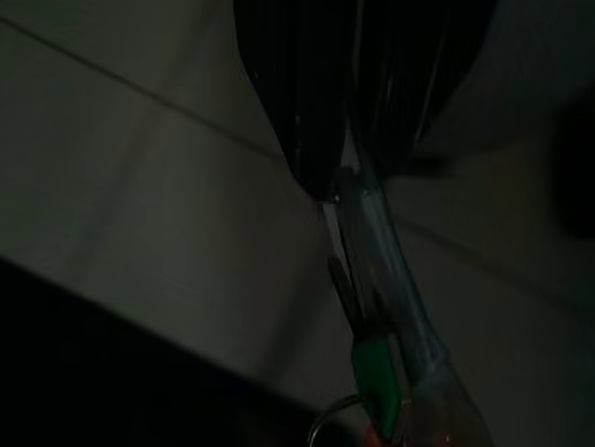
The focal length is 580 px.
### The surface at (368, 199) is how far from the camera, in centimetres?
It's roughly 9.3cm from the lens.

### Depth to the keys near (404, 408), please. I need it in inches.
3.8in or so.

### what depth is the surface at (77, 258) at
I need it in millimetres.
About 624mm.

